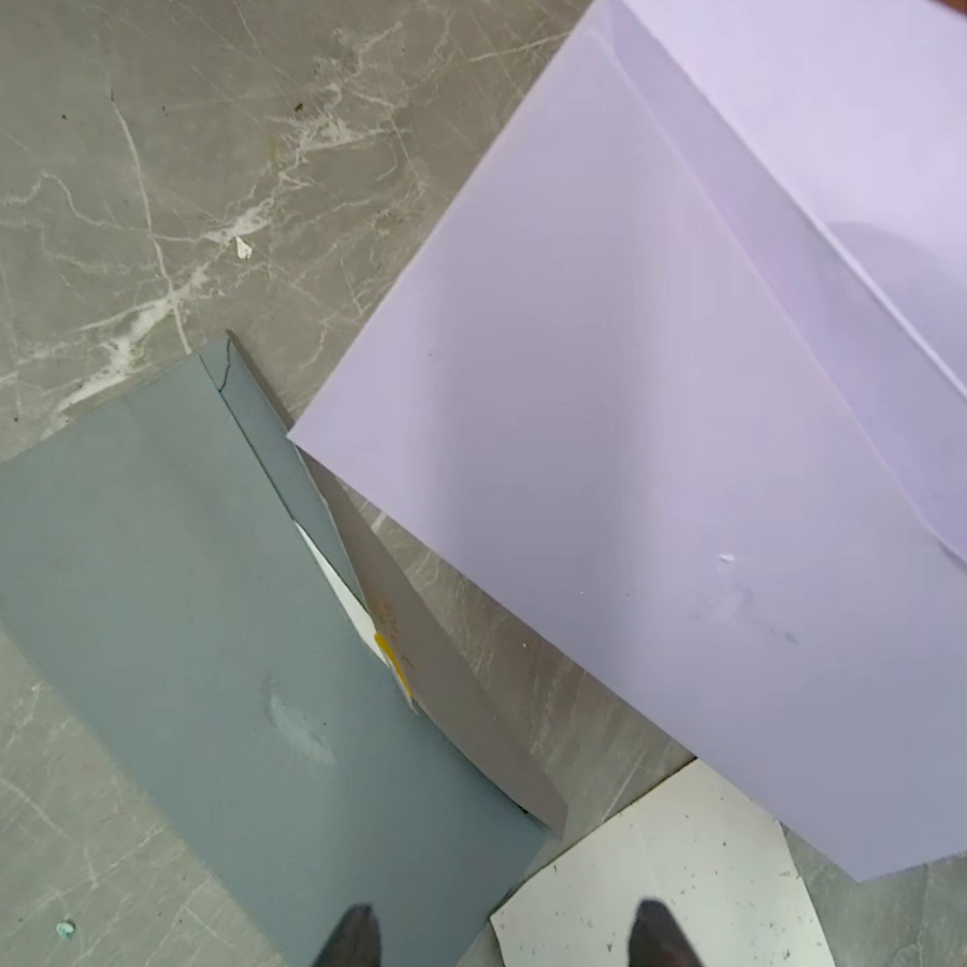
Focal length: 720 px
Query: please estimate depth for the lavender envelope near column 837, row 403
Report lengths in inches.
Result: 5.4 inches
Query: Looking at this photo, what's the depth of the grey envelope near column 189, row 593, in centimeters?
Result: 23.8 centimeters
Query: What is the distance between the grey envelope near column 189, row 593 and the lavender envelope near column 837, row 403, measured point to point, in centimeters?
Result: 20.0 centimeters
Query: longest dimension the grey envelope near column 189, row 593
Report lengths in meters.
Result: 0.222 meters
